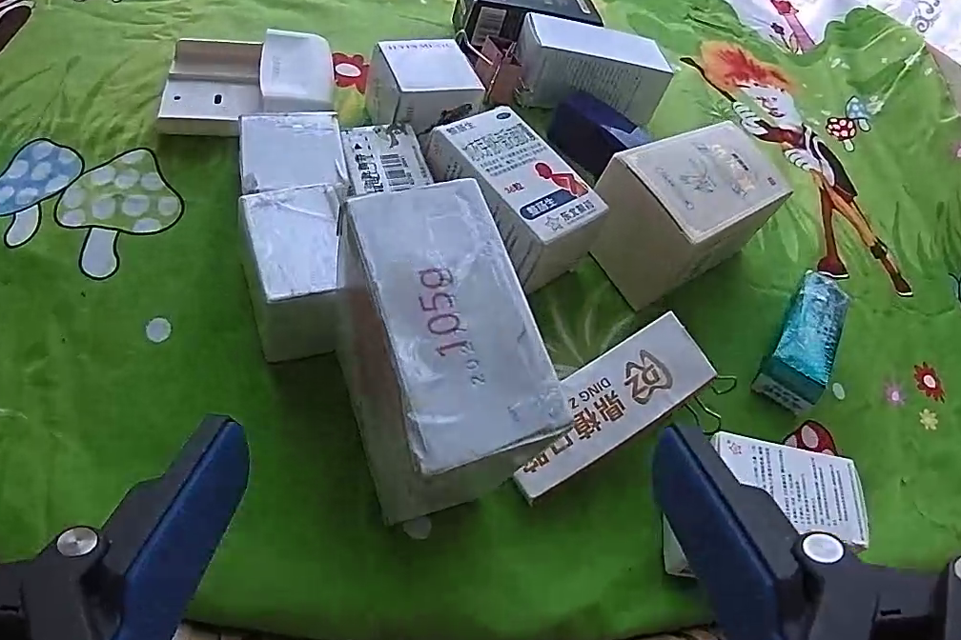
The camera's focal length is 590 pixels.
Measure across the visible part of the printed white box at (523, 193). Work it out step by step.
Physical span ≈ 7.4 cm
Endpoints: (464, 118), (577, 262)
Span in pixels = √((577 - 464)² + (262 - 118)²) = 183 px
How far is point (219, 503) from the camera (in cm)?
9.6
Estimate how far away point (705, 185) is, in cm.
23.3
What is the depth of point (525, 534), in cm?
18.2
